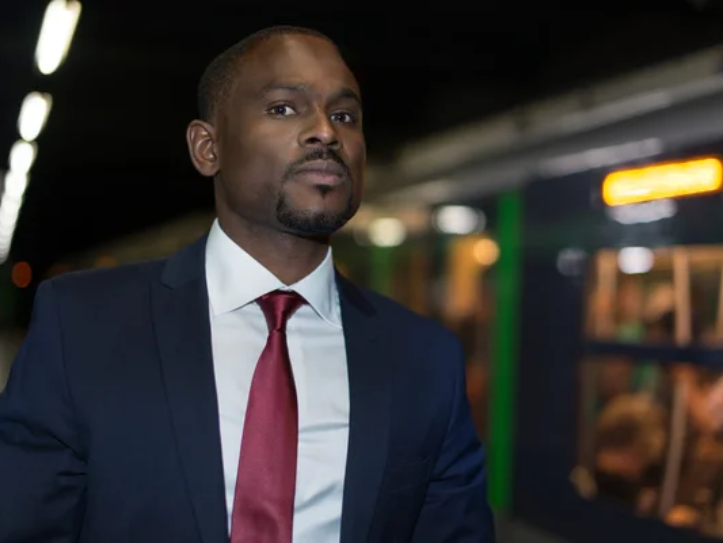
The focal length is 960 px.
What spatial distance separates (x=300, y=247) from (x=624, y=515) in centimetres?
300

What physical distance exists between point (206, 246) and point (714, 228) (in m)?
2.63

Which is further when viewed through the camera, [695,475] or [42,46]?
[42,46]

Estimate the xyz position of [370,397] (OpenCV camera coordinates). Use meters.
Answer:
(0.01, 0.17, 1.31)

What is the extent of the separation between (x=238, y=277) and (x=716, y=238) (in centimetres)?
264

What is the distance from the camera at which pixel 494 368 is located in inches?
199

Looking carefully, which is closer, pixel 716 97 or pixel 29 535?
pixel 29 535

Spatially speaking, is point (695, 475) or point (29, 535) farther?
point (695, 475)

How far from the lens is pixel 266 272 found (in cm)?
134

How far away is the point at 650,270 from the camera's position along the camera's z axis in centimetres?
387

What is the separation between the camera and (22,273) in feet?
67.6

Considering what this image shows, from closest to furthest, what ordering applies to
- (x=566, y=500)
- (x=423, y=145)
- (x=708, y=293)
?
(x=708, y=293) < (x=566, y=500) < (x=423, y=145)

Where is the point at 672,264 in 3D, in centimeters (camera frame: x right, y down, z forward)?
(121, -3, 374)

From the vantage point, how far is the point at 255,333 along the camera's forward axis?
1.33m

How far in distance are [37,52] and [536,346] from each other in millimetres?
3295

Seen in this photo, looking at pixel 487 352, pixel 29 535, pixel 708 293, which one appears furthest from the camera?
pixel 487 352

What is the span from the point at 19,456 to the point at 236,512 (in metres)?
0.27

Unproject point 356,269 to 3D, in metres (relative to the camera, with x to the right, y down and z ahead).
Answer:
(-0.04, -0.01, 6.83)

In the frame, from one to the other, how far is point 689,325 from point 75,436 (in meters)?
2.86

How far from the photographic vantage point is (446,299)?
5513mm

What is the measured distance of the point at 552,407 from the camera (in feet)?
14.7

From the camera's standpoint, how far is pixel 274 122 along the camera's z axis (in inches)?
49.7

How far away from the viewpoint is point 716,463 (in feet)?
11.2
